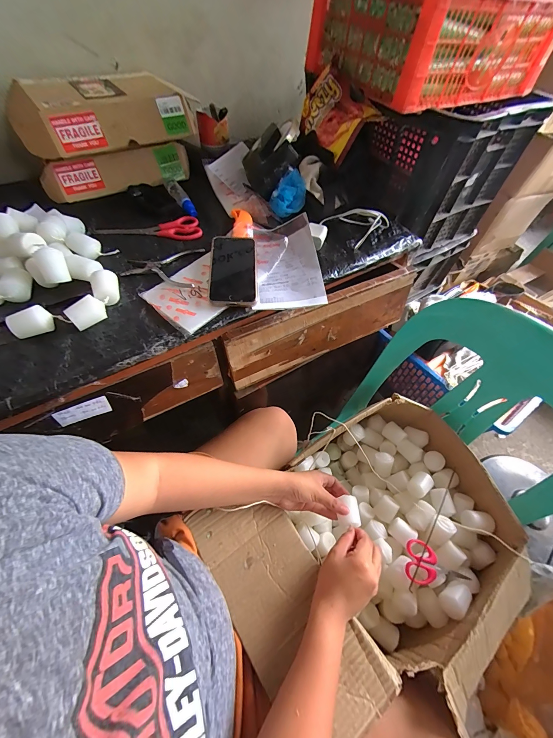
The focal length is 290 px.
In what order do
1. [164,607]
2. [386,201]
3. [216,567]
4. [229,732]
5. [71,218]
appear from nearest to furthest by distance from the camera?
[164,607]
[229,732]
[216,567]
[71,218]
[386,201]

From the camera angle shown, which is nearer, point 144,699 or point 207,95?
point 144,699

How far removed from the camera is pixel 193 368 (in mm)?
484

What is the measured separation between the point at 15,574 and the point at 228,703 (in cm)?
31.6

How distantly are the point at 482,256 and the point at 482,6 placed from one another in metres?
1.112

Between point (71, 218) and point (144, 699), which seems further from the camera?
point (71, 218)

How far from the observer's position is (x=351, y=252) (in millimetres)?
564

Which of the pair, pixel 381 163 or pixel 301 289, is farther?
pixel 381 163

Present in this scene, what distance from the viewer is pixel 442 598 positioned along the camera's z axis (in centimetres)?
47.6

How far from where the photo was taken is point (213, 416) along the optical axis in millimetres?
717

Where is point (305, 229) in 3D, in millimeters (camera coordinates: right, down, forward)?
(54, -261, 544)

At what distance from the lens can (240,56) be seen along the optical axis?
72.2 cm

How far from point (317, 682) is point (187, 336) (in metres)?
0.448

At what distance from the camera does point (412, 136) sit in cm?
59.2

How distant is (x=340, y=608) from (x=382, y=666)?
9.9cm

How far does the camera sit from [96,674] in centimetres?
19.7

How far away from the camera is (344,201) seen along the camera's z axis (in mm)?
631

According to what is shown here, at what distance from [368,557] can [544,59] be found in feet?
3.606

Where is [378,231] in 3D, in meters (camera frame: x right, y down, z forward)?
(0.211, -0.286, 0.603)

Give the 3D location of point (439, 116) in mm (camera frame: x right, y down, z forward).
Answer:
(303, -469, 540)

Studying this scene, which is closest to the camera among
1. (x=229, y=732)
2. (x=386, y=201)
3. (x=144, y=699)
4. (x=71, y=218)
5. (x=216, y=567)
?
(x=144, y=699)

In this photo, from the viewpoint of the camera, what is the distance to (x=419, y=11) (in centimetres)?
47.8

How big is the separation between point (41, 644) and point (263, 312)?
42.8 cm
